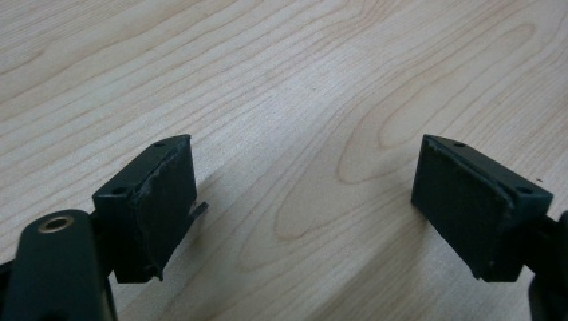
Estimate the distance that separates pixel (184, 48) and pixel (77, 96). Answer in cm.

4.8cm

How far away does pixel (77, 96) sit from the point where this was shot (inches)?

4.7in

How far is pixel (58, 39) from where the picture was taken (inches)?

5.2in

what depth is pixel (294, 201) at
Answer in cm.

10.1cm

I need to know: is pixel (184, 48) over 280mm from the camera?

No

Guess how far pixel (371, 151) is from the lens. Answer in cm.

10.9cm

